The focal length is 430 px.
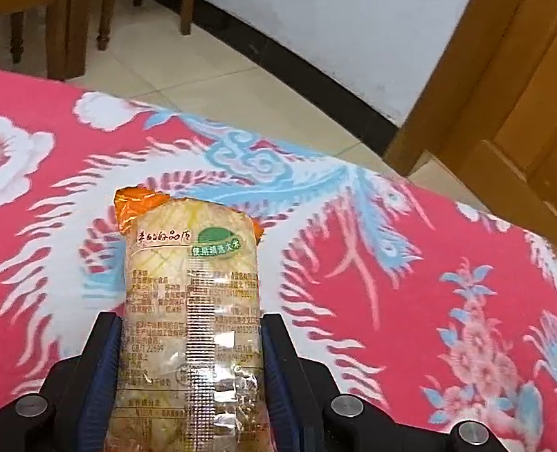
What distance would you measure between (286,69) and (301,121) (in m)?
0.252

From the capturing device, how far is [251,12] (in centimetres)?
147.9

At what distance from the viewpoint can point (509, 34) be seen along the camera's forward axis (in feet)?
3.829

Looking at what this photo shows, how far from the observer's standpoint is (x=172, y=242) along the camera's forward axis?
0.123 metres

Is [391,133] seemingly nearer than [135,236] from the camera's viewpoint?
No

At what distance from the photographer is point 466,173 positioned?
4.804 ft

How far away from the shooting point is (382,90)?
4.312 feet

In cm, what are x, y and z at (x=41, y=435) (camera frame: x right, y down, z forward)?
(-4.4, 4.2, 6.6)

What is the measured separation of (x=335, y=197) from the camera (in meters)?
0.253

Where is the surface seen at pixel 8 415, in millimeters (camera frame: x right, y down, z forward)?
(-51, 39, 66)

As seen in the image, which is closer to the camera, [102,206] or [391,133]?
[102,206]

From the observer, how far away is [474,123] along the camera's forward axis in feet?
4.538

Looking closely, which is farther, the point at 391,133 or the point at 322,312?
the point at 391,133

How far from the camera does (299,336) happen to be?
0.181 meters

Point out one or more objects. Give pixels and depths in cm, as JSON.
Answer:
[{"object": "snack packet", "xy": [194, 350], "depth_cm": 10.7}]

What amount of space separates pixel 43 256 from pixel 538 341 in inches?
11.55

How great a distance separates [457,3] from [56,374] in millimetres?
1292

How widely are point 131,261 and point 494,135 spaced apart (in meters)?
1.520
